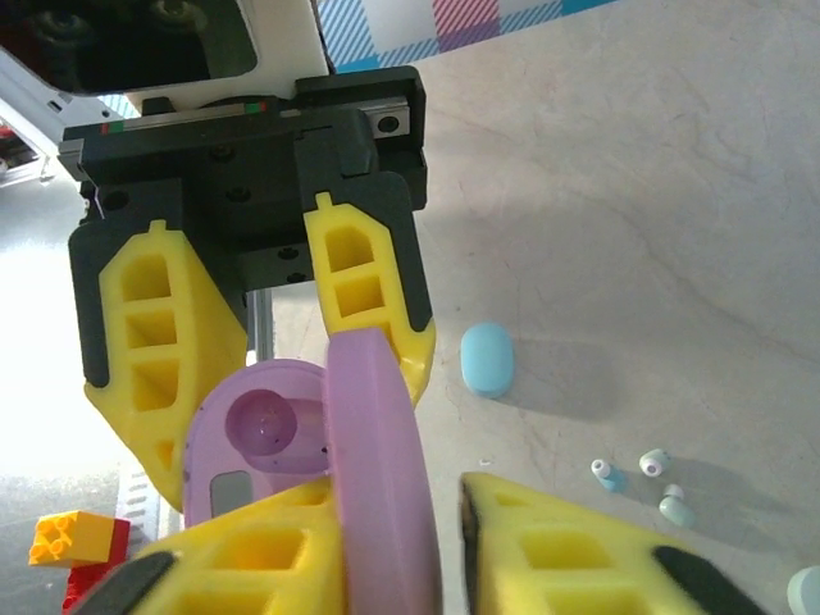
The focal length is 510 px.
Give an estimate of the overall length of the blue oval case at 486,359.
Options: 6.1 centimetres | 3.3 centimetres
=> 6.1 centimetres
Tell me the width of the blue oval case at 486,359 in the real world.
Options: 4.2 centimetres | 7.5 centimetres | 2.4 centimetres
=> 4.2 centimetres
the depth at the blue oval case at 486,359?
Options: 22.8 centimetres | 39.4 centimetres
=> 39.4 centimetres
